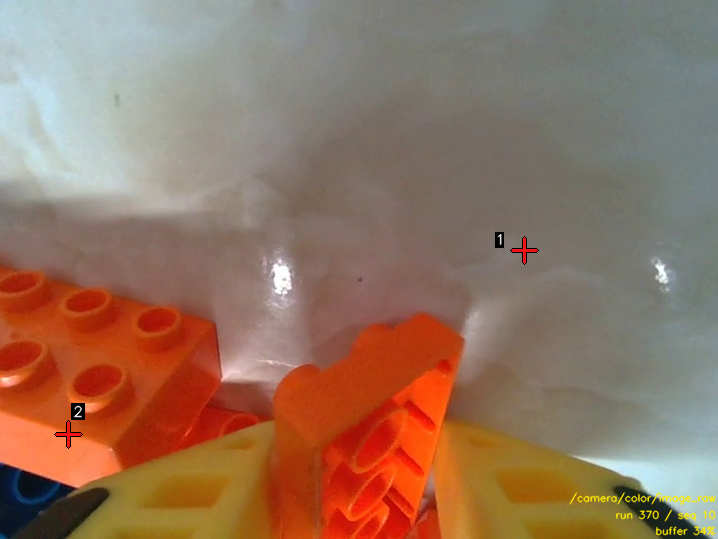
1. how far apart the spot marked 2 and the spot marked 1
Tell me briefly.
roughly 77 millimeters
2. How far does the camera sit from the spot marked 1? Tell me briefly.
Somewhere near 68 millimeters.
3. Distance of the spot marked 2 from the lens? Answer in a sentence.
It's about 69 millimeters away.
